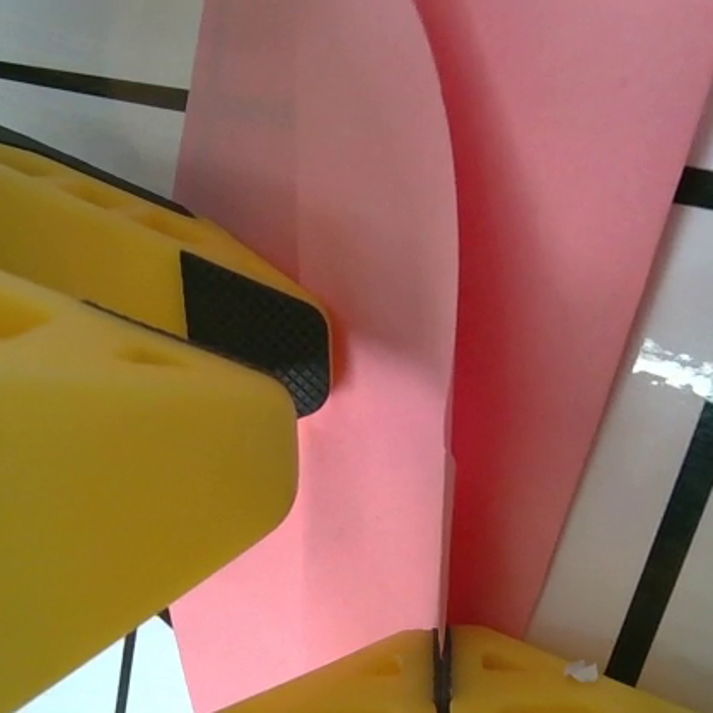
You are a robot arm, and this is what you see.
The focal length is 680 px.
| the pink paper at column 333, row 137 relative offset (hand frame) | 1.7 cm to the left, then 6.5 cm up, then 4.1 cm forward |
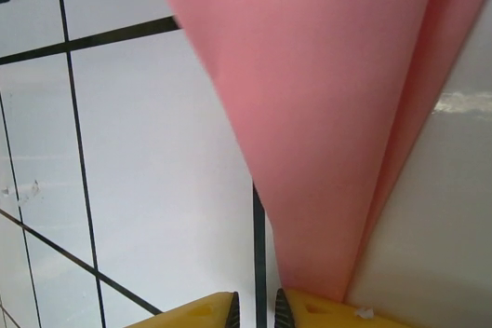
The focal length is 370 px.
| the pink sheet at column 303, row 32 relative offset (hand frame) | 0.8 cm to the right, then 6.5 cm up, then 0.7 cm forward |
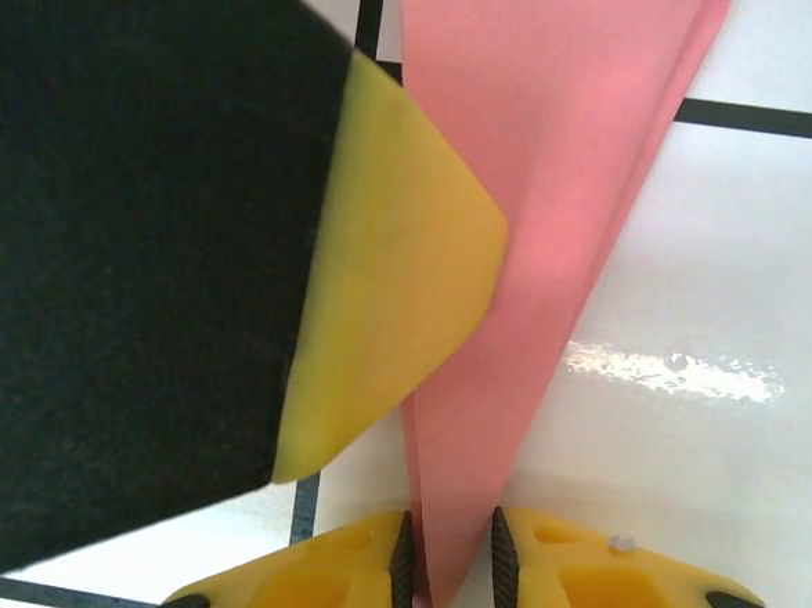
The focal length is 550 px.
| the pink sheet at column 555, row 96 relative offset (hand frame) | 1.4 cm to the right, then 6.9 cm up, then 1.8 cm forward |
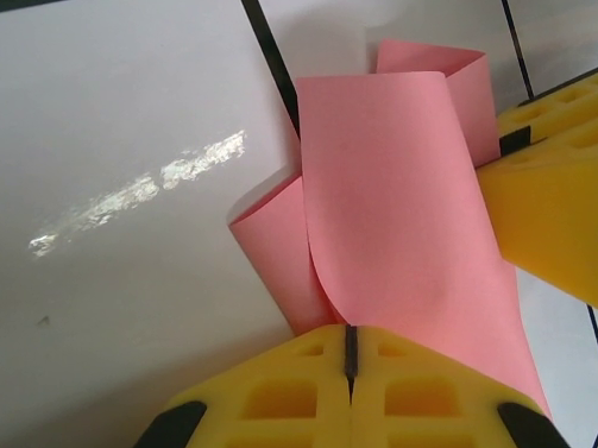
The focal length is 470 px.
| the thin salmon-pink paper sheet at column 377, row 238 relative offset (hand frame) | 0.5 cm to the right, then 1.8 cm up, then 1.3 cm forward |
